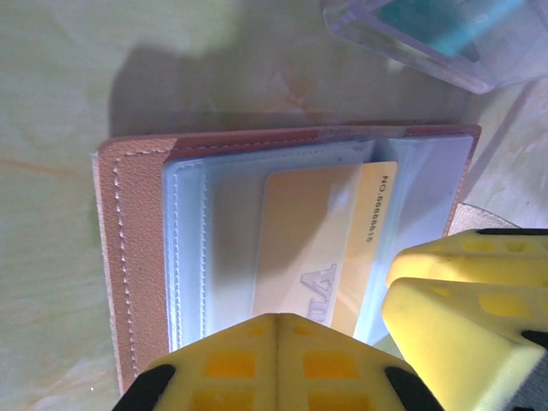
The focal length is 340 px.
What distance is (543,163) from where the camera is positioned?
257 mm

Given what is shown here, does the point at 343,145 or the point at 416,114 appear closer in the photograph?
the point at 343,145

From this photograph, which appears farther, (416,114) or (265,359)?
(416,114)

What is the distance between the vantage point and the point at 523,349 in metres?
0.07

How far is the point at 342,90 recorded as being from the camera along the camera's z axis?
0.10 meters

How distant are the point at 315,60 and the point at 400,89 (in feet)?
0.14

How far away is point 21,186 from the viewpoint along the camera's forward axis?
62 millimetres

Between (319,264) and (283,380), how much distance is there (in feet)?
0.18

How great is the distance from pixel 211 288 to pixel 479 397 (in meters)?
0.07

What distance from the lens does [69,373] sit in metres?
0.08

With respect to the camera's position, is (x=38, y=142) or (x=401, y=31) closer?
(x=38, y=142)

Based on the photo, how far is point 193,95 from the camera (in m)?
0.07

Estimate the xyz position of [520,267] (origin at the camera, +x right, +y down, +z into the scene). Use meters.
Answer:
(0.078, 0.020, 0.105)

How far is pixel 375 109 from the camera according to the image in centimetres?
11.5

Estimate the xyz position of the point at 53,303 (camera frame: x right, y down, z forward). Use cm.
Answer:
(-4.9, 2.2, 7.3)

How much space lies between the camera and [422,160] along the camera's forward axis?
0.12m

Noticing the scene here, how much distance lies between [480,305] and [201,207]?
0.247 ft
